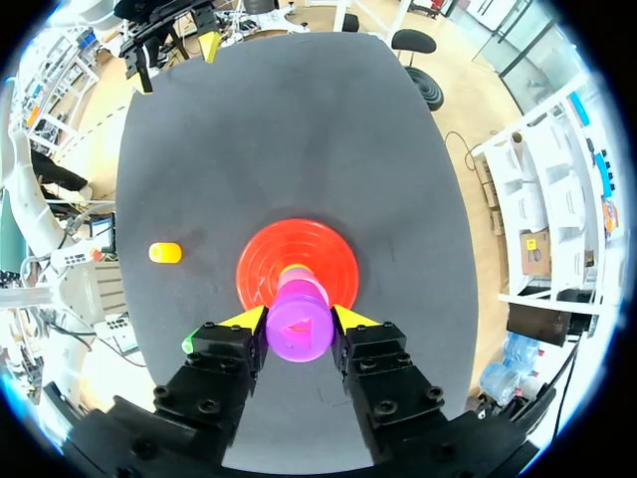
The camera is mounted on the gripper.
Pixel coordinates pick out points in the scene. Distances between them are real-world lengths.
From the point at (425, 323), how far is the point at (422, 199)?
8.1 inches.
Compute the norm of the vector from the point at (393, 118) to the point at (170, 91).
19.0 inches.
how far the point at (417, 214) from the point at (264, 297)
10.3 inches.
